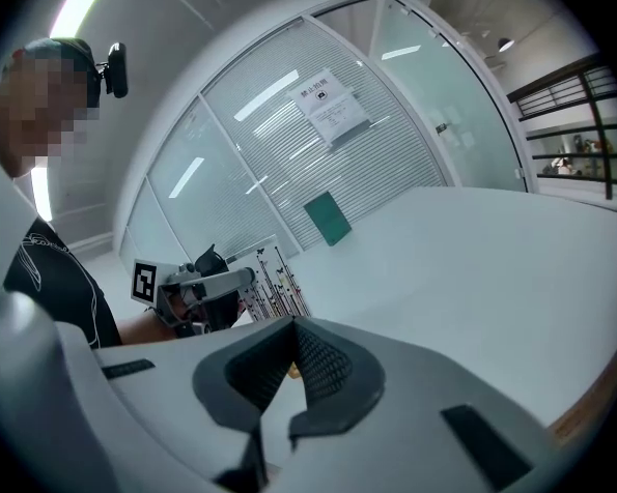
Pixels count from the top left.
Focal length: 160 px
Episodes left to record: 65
[request] Pick the farther one: the point at (191, 232) or the point at (299, 128).
[reply] the point at (191, 232)
[request] Tell me the distance from the camera to the card at (272, 282). Give it in inches. A rough figure will do. Don't use digits.
[reply] nine inches
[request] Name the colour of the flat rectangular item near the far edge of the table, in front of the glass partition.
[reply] Dark green
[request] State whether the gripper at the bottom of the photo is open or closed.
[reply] The gripper is open, with a gap between its jaws that narrows towards the far end.
[request] Which object lies further away from the lens, the point at (201, 182) or the point at (170, 303)?
[reply] the point at (201, 182)
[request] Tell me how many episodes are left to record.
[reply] 65 episodes
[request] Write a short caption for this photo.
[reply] A wide-angle view from a gripper over a white table, with a person at the left and glass partitions behind.
